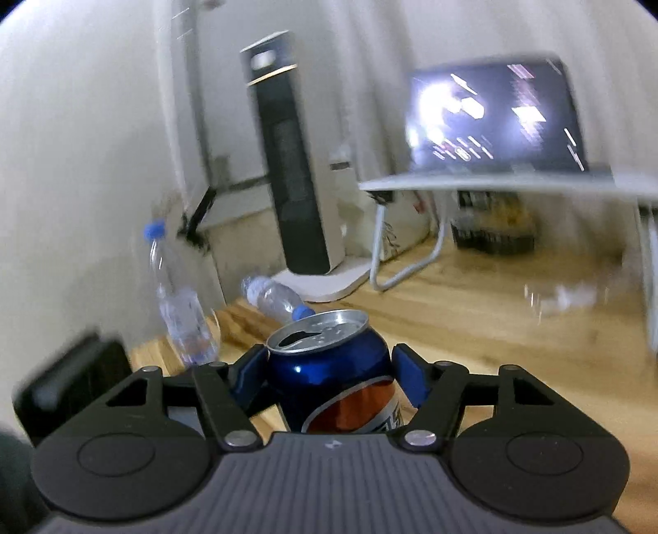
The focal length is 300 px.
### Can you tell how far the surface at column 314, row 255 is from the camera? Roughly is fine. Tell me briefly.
624 millimetres from the camera.

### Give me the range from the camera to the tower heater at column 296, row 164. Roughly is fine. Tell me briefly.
564 millimetres from the camera.

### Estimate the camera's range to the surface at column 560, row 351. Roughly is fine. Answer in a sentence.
The camera is 296 millimetres from the surface at column 560, row 351.

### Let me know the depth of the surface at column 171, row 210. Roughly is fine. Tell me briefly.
About 594 millimetres.

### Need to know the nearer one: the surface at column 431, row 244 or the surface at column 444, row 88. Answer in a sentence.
The surface at column 444, row 88 is closest.

